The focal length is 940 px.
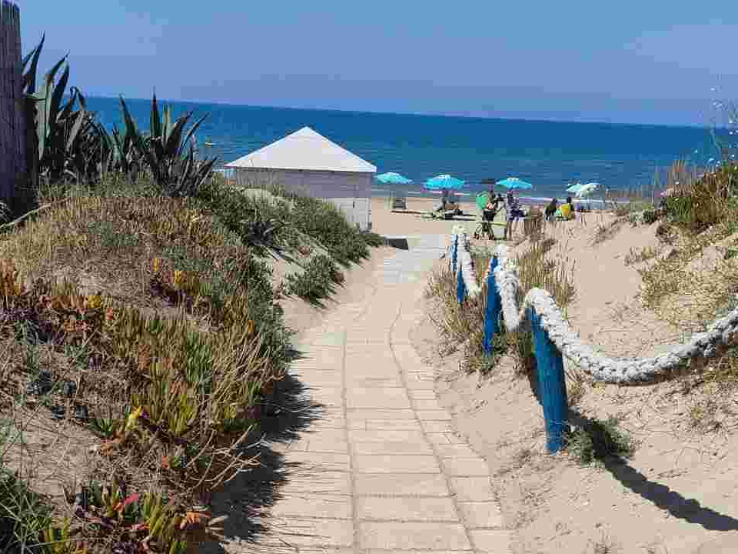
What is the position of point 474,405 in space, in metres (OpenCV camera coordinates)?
(0.83, 1.02, 7.42)

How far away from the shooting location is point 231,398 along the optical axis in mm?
5693

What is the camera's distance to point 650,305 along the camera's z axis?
7.52 m

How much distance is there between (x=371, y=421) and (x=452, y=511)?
6.25 ft

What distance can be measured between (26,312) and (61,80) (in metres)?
8.38

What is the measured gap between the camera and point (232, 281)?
9233 mm

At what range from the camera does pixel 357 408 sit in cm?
762

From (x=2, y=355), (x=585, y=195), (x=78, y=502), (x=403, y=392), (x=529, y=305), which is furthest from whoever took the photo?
(x=585, y=195)

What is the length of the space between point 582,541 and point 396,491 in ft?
4.43

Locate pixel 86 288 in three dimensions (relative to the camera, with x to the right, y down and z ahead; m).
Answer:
(-2.07, 0.09, 6.94)

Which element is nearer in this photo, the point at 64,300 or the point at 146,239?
the point at 64,300

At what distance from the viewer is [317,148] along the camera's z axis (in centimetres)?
2438

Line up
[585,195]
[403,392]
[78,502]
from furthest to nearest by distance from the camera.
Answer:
[585,195] → [403,392] → [78,502]

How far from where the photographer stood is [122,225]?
8.98 m

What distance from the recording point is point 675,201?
10.1m

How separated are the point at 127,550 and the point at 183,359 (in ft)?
6.70

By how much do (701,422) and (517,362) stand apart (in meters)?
2.32

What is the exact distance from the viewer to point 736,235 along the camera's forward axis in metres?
8.15

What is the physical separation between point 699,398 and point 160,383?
10.1ft

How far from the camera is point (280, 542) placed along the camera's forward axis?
16.0 feet

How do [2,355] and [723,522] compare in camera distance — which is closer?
[723,522]

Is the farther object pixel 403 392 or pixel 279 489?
pixel 403 392

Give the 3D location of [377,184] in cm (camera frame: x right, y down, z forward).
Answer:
(56, -584, 5934)
